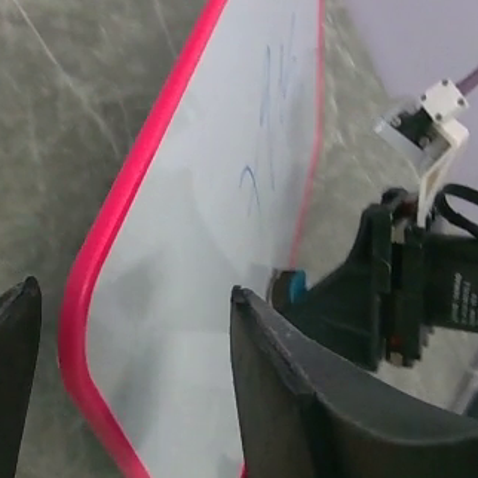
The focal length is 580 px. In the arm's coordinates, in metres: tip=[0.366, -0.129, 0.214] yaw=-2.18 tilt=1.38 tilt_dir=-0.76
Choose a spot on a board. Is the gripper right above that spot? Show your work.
Board: at (204, 210)
Where the gripper would land: (104, 311)
Gap right in the picture ≈ 0.060 m
Gap up in the picture ≈ 0.060 m
Picture right, in the arm's axes = (cos(yaw), sin(yaw)) = (cos(-2.18), sin(-2.18)) = (-0.572, -0.820)
Picture up, in the arm's axes = (-sin(yaw), cos(yaw)) = (0.820, -0.572)
Move = gap right * picture right + gap up * picture up = 0.060 * (-0.572, -0.820) + 0.060 * (0.820, -0.572) = (0.015, -0.084) m
Target = tip + move = (0.366, -0.129) + (0.015, -0.084) = (0.381, -0.213) m
Distance to move = sqrt(0.015^2 + (-0.084)^2) = 0.085 m
Lined up (within 0.02 m)? 0.085 >= 0.02, so no
